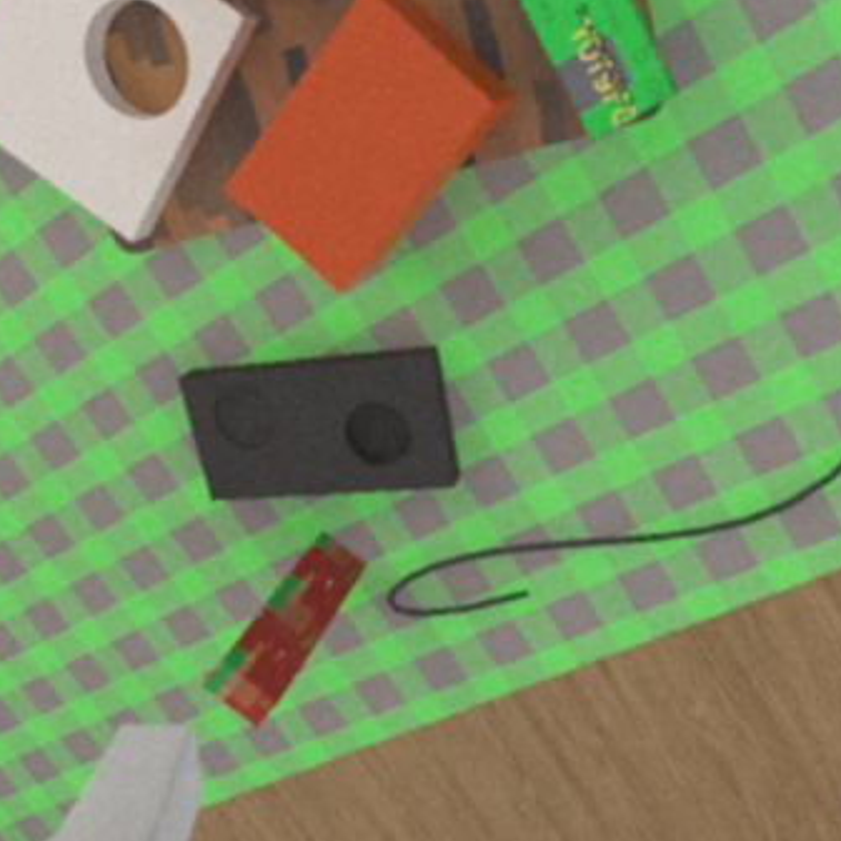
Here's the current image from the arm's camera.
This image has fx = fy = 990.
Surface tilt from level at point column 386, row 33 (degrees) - 0 deg
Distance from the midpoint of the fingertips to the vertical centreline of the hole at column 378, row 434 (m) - 0.136 meters
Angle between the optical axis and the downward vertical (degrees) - 27 deg
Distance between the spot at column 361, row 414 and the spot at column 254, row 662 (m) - 0.118 meters
